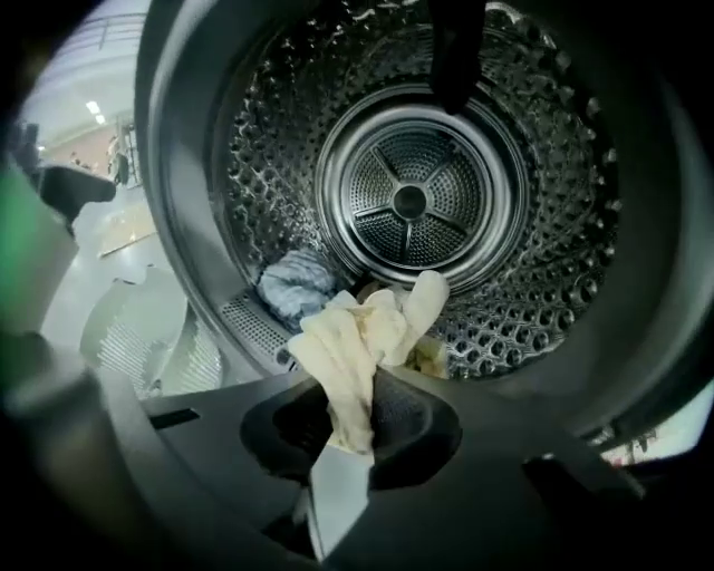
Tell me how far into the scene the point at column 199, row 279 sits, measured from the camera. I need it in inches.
7.2 inches.
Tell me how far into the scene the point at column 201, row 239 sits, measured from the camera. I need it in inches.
7.1 inches.
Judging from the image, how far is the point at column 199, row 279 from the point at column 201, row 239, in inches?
2.2 inches.
